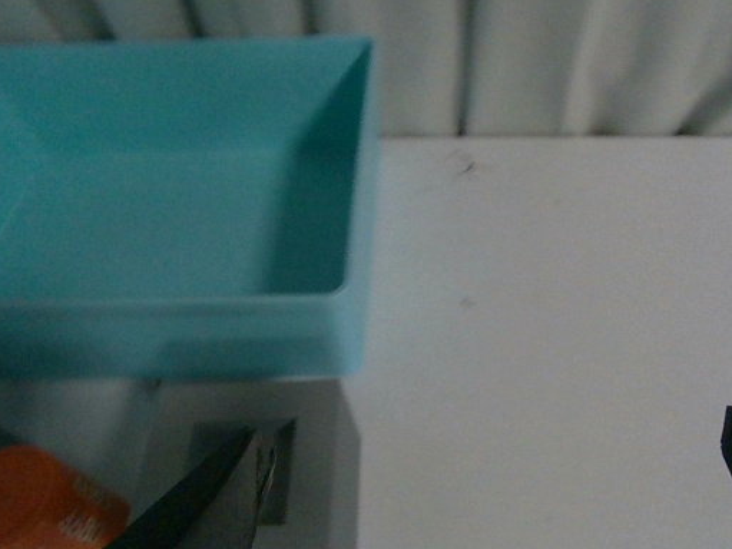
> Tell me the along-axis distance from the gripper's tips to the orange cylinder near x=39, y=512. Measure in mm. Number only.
93
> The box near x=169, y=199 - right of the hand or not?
No
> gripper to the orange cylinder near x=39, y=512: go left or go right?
left
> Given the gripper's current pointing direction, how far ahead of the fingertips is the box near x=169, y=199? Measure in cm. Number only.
36.7
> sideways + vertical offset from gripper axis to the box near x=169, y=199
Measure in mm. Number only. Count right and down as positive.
(-216, 89)
